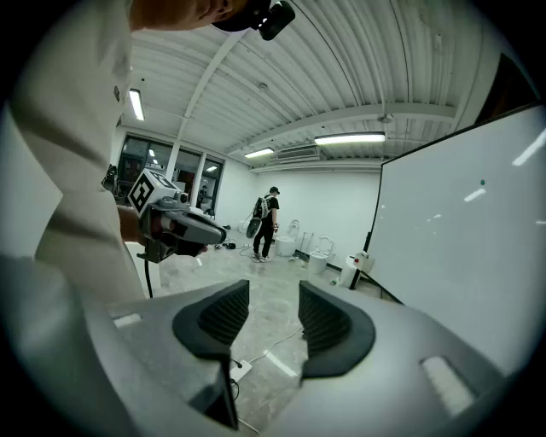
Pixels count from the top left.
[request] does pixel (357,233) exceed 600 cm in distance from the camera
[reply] No
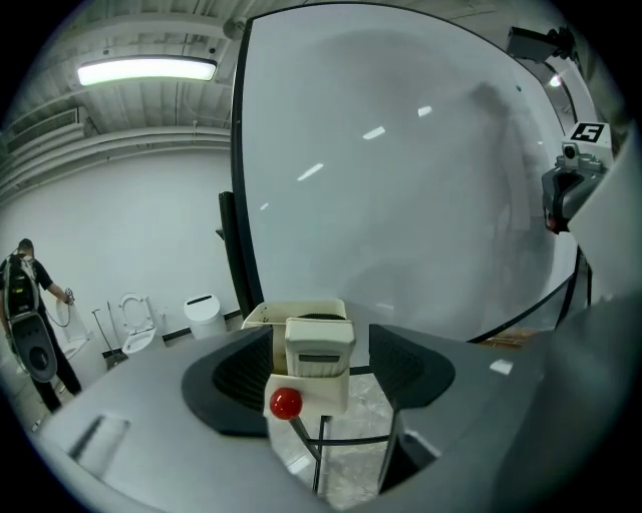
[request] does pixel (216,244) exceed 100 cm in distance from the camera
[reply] Yes
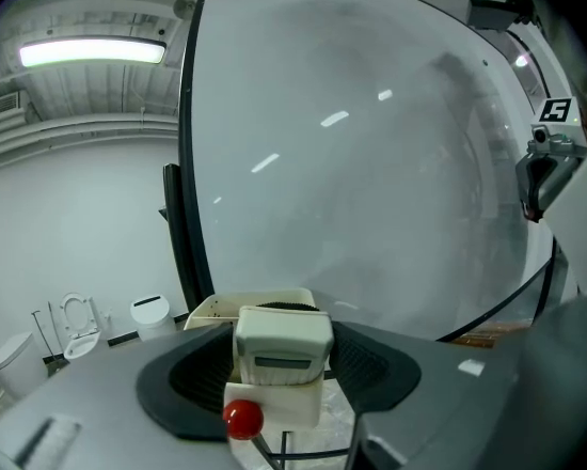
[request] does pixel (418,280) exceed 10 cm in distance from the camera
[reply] Yes
